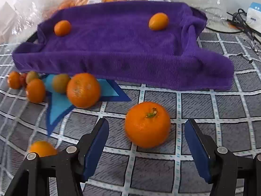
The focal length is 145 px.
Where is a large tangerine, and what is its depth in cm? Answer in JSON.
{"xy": [148, 124], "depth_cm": 11.2}
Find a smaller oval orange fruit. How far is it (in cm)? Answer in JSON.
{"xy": [158, 21], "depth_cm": 23.9}
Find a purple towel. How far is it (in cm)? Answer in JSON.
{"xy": [119, 46], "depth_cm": 22.4}
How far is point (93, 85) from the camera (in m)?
0.150
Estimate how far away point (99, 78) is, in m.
0.185
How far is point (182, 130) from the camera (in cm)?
13.7
